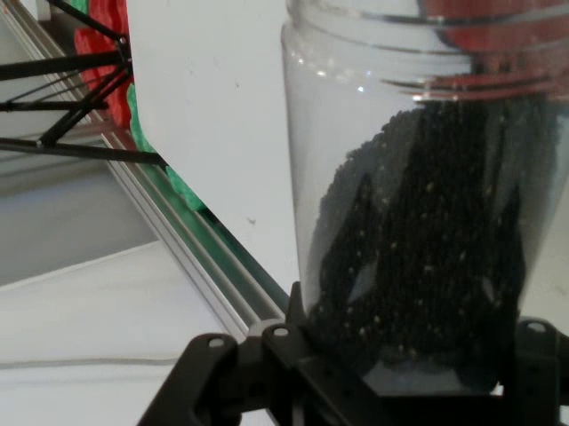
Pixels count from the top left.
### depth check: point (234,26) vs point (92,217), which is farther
point (92,217)

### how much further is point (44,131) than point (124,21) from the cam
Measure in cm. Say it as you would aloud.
twenty centimetres

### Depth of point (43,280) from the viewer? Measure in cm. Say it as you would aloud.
seventy-nine centimetres

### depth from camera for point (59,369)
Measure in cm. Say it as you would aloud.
sixty-six centimetres

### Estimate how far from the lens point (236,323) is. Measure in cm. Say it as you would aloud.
sixty-six centimetres

